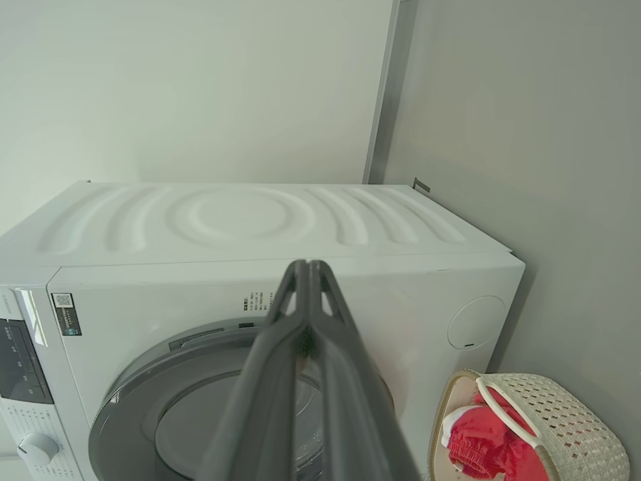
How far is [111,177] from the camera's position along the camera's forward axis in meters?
0.70

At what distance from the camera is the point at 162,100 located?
66.6 centimetres

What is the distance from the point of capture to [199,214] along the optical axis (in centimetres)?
48.8

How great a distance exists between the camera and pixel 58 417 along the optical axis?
39.0cm

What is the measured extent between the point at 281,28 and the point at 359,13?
0.571 feet

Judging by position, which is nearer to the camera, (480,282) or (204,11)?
(480,282)

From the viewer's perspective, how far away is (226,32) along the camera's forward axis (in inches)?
25.69

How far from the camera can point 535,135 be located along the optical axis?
1.581 feet

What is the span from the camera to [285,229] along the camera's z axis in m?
0.48

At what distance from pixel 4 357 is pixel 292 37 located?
688 mm

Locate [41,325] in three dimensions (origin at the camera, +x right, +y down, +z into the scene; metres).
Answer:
(-0.281, 0.086, 0.331)

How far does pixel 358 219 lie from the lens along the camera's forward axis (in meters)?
0.54

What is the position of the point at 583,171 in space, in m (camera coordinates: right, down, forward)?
(0.301, -0.079, 0.419)

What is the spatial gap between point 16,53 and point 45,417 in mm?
609

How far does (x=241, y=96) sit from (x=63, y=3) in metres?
0.34

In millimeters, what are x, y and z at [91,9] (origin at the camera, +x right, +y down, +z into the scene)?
(-402, -407, 572)

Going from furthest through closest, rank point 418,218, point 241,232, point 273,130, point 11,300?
point 273,130
point 418,218
point 241,232
point 11,300

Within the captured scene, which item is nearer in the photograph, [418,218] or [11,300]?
[11,300]

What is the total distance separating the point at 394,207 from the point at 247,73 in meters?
0.40

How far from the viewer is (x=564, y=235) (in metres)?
0.45

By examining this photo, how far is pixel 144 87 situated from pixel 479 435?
0.80m

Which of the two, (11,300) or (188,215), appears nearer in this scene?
(11,300)

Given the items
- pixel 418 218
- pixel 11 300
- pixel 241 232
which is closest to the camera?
pixel 11 300
